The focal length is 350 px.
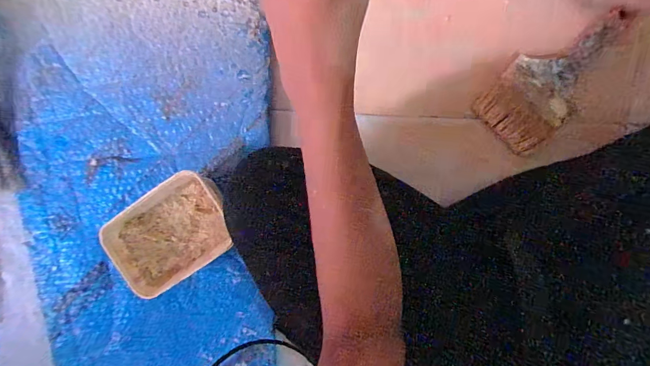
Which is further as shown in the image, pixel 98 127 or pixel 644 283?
pixel 98 127

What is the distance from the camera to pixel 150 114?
19.83 inches

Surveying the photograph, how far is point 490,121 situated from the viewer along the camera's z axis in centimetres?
45.5

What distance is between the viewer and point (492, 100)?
0.45m

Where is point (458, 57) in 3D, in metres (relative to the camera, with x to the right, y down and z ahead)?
(0.174, -0.164, 0.455)

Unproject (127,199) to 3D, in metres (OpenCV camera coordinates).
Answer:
(-0.300, 0.025, 0.529)

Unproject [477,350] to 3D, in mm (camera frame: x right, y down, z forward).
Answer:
(185, 203, 424)

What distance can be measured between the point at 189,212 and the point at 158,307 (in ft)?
0.57

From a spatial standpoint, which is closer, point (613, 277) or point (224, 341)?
point (613, 277)

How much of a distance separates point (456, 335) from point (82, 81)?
0.61 metres

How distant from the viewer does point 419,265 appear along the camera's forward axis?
0.44m

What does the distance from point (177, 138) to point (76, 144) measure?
0.15 metres

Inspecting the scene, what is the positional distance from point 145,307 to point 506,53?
2.091 feet

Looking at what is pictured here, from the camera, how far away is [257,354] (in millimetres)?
525

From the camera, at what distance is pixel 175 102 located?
49.5 cm

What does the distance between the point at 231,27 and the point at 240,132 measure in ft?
0.45

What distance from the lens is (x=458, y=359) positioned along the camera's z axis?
421 millimetres

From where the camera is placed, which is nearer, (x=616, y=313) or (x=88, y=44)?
(x=616, y=313)

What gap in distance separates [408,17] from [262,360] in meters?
0.53

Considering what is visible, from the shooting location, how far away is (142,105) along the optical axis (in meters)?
0.50

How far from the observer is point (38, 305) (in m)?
0.60
